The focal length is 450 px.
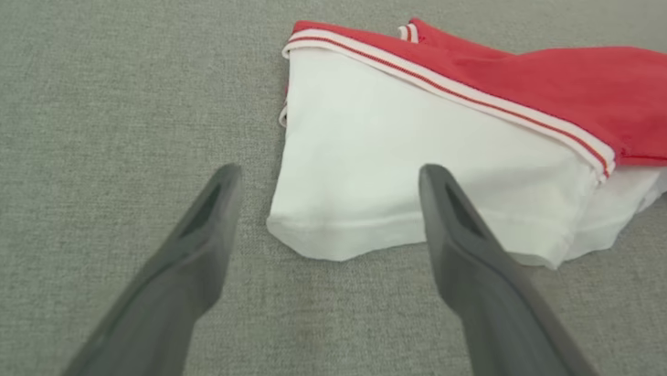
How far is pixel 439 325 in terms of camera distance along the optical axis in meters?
0.174

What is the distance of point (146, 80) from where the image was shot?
7.87 inches

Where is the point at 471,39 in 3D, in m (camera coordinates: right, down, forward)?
(0.088, -0.094, 0.275)

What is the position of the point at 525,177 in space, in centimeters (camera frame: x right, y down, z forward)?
(7.6, -0.4, 17.9)

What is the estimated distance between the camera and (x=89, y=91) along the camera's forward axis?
0.190m

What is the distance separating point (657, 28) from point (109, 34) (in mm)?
424

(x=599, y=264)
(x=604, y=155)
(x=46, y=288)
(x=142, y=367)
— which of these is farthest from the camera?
(x=599, y=264)

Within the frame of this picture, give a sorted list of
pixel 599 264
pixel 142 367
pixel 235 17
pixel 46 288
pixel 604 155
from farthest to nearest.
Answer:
pixel 235 17
pixel 599 264
pixel 604 155
pixel 46 288
pixel 142 367

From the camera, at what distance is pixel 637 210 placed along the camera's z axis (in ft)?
0.725

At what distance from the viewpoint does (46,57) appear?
7.70 inches

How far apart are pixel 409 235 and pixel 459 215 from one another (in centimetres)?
9.6

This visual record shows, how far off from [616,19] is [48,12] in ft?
1.344

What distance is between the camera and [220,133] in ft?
0.635

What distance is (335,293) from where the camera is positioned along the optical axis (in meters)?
0.171

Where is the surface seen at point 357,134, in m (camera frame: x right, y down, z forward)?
(0.010, -0.022, 0.183)

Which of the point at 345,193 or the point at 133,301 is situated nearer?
the point at 133,301

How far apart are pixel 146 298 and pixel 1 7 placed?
0.225 m

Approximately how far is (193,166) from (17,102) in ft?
0.264

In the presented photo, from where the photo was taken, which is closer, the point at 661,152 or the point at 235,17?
the point at 661,152

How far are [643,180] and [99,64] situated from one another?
0.829ft

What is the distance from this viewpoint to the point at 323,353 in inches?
6.34

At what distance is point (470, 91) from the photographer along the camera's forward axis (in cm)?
19.8
